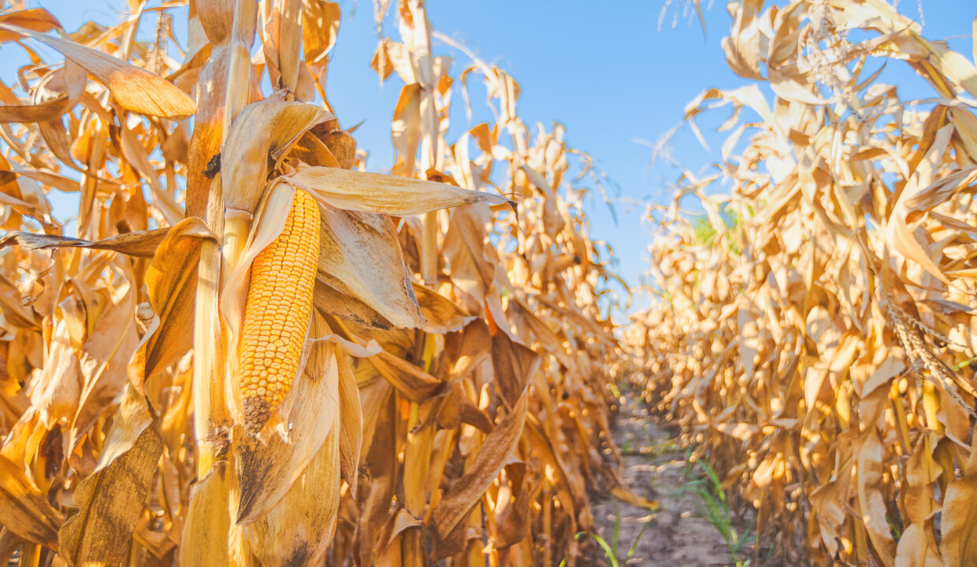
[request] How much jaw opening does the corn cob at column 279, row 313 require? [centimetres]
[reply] It measures about 4.4 cm.
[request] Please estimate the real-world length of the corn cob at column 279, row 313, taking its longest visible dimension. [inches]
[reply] 6.7 in, roughly.
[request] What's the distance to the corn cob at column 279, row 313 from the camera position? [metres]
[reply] Roughly 0.410 m.
